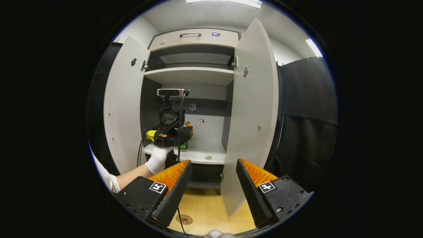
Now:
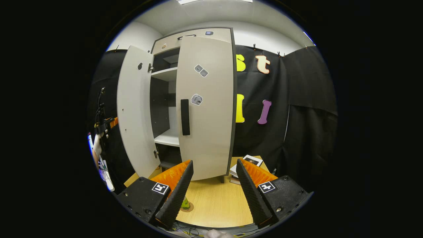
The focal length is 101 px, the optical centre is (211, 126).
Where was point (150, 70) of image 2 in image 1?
[143, 69]
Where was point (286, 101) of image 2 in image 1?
[281, 110]
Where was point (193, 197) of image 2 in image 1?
[190, 210]
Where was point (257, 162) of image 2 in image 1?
hidden
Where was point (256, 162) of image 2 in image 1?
hidden
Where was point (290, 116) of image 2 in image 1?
[285, 125]
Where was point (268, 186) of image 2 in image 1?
on the gripper
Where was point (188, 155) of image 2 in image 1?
hidden
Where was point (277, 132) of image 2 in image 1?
hidden
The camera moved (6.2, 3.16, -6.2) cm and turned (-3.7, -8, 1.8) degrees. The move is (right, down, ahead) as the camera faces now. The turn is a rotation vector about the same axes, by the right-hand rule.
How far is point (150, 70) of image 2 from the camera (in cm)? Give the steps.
Same point in image 1: (143, 69)
Lens distortion: too large to triangulate
Estimated depth ≈ 42.0 cm
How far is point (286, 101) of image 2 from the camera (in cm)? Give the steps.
Same point in image 1: (281, 110)
Lens distortion: too large to triangulate
Estimated depth ≈ 83.3 cm
